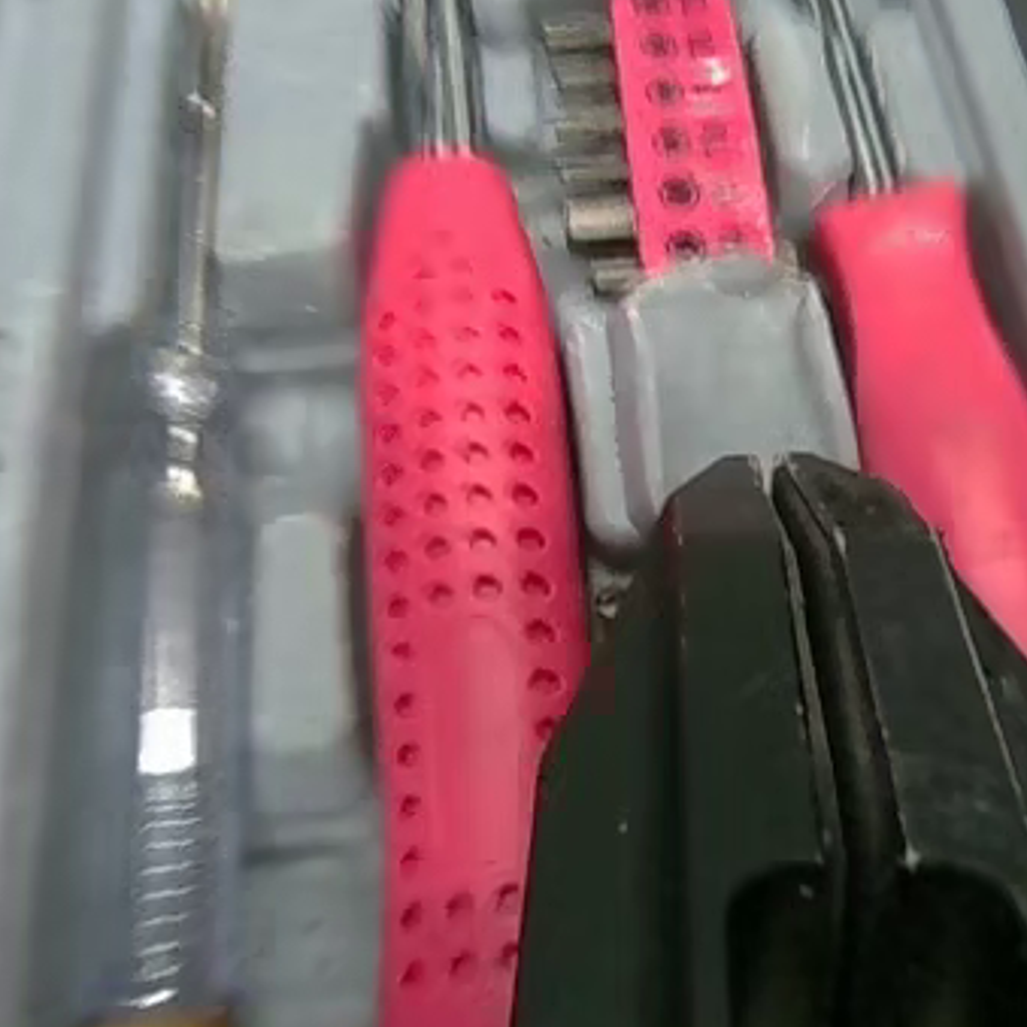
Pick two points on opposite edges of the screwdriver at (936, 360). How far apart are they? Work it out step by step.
True span ≈ 1.7 cm
Opposite edges: (852, 390), (1001, 338)
Apparent span = √((1001 − 852)² + (390 − 338)²) = 158 px
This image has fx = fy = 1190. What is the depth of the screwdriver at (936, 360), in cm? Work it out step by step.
Depth = focal length × true span / apparent span = 1190 × 1.7 / 158 = 12.8 cm
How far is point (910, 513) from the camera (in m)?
0.08
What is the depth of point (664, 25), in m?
0.15
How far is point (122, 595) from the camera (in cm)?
12.1
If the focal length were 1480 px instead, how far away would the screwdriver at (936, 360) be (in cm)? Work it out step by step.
Depth = focal length × true span / apparent span = 1480 × 1.7 / 158 = 15.9 cm
